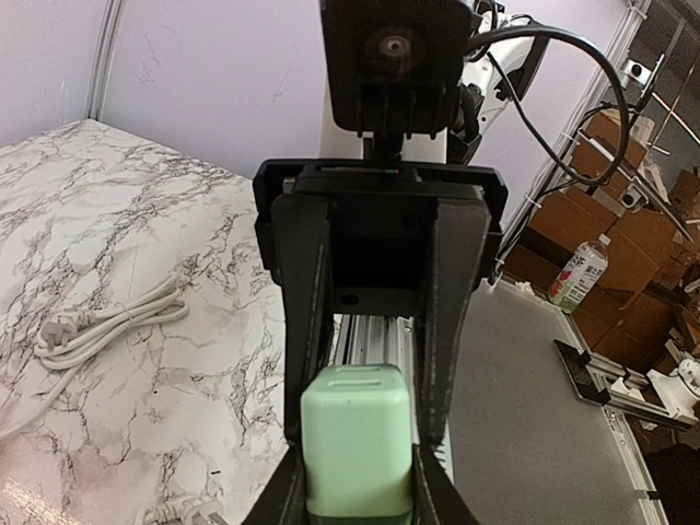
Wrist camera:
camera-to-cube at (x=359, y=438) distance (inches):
3
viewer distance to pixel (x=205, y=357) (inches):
14
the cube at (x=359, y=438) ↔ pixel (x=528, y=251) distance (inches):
86
